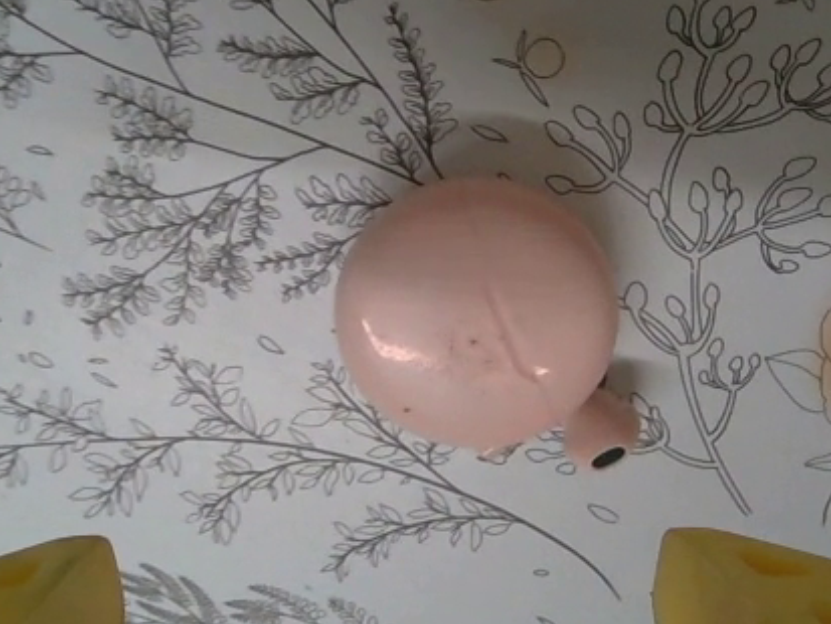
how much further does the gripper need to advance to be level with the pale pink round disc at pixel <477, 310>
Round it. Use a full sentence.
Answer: In the pointing direction, the distance still to close between the jaws and the pale pink round disc at pixel <477, 310> is 5 cm.
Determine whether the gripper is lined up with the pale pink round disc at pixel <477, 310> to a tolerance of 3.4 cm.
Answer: Yes
